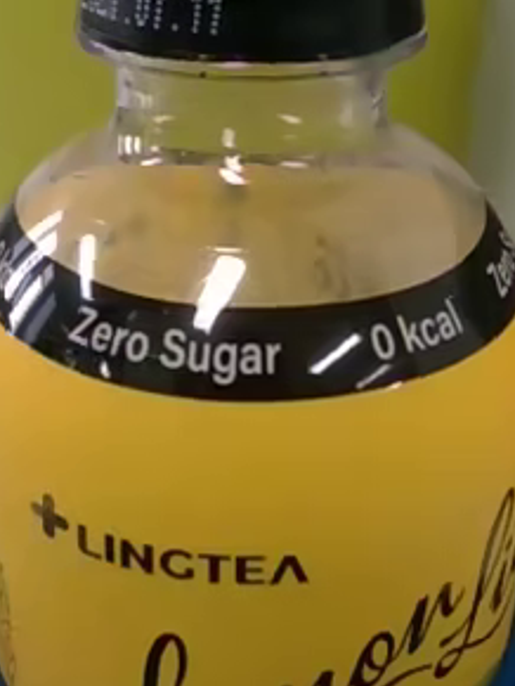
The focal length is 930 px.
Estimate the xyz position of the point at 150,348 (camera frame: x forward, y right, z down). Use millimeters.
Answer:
(90, -10, 0)

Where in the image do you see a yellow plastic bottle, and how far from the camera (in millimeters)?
[256, 469], 90 millimeters

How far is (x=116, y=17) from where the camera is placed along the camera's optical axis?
0.090 meters

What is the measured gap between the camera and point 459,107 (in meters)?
0.266

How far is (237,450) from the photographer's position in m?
0.090

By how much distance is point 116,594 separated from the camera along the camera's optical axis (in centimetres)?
9.8

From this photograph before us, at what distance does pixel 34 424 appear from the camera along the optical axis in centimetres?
9.5

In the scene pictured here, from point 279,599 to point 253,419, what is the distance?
0.019 m

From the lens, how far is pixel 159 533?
0.093 m

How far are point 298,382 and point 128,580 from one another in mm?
27

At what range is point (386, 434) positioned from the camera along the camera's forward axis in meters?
0.092

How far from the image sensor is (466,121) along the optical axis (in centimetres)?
27.9

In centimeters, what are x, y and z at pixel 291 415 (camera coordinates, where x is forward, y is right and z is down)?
(9.0, 0.3, 0.6)
